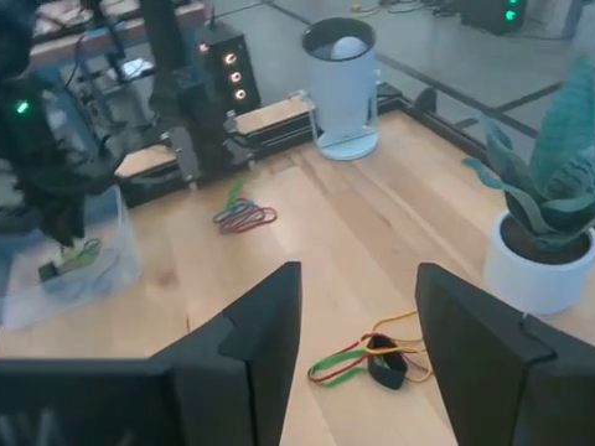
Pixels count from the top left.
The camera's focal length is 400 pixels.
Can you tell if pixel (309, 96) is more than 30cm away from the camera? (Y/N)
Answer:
Y
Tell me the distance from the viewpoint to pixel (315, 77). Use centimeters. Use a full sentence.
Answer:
Pixel (315, 77) has a depth from the camera of 61.2cm.
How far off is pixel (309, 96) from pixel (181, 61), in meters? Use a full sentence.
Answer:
The real-world distance between pixel (181, 61) and pixel (309, 96) is approximately 0.202m.
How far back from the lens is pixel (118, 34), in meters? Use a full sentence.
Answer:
The distance between the lens and pixel (118, 34) is 1.683m.
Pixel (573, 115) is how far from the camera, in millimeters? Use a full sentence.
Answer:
The distance between the lens and pixel (573, 115) is 355mm.
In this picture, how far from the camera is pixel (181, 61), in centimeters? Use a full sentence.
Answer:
Pixel (181, 61) sits 59.5cm from the camera.
